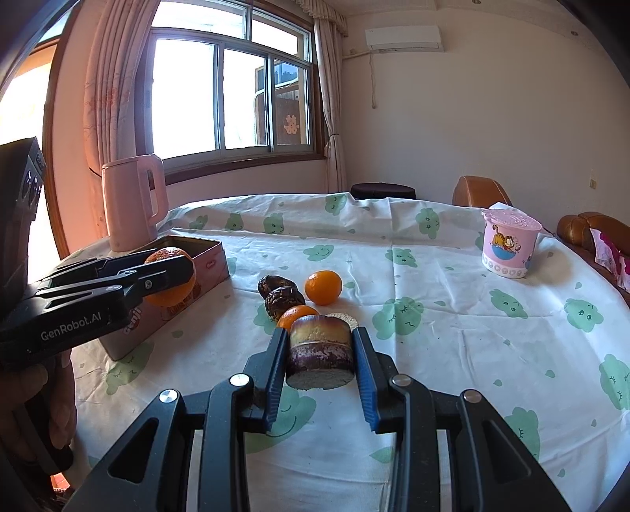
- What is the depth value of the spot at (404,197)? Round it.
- 75 inches
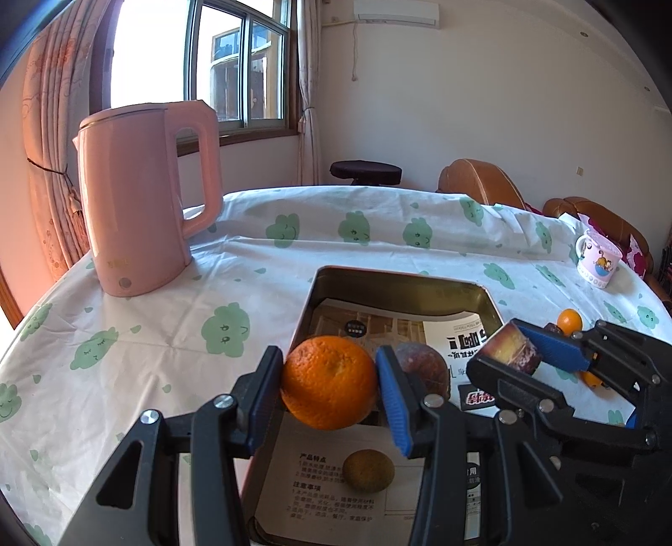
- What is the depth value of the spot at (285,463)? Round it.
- 5 inches
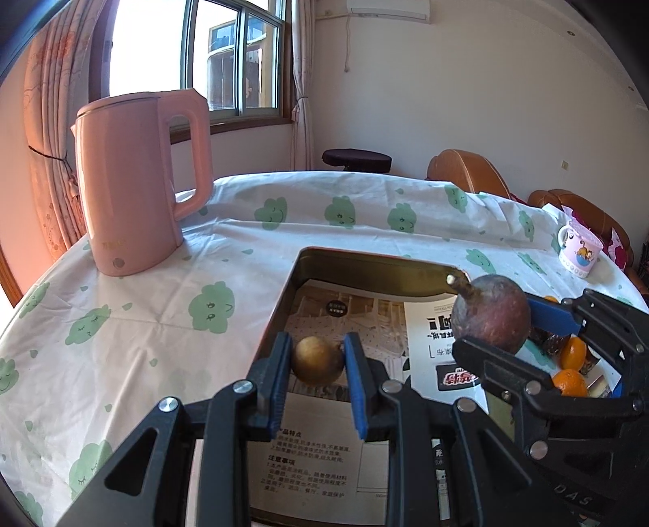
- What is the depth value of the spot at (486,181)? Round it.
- 41 inches
